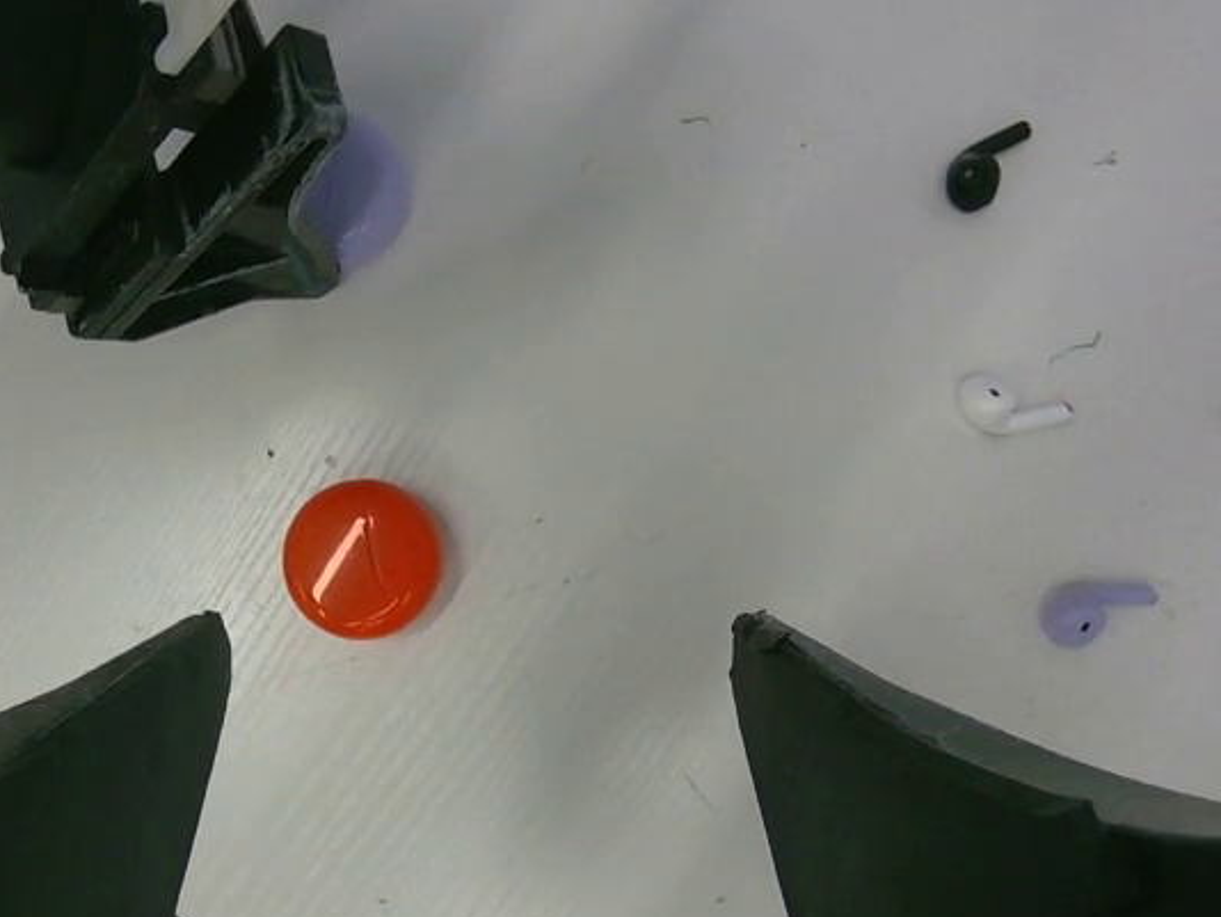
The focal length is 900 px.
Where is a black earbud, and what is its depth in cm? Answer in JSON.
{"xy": [975, 174], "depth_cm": 26.6}
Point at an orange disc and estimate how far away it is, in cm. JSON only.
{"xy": [364, 549], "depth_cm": 26.7}
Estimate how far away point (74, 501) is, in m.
0.30
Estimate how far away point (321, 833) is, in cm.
28.5
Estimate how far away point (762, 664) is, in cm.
13.3
